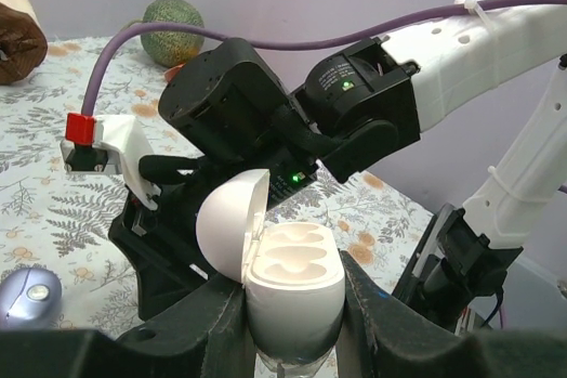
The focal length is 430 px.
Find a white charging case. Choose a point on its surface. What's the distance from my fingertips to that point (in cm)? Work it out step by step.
Where the fingertips would meet: pixel (297, 257), depth ≈ 14.9 cm
White charging case: pixel (289, 266), depth ≈ 10.6 cm
Forward = object depth − fingertip depth = 10.6 − 14.9 = -4.3 cm
Right of the fingertips ≈ -0.2 cm
Down from the fingertips ≈ -0.3 cm
Total distance = √(forward² + right² + down²) = √((-4.3)² + (-0.2)² + (-0.3)²) = 4.3 cm
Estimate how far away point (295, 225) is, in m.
0.132
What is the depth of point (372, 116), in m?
0.280
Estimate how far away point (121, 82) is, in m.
0.711
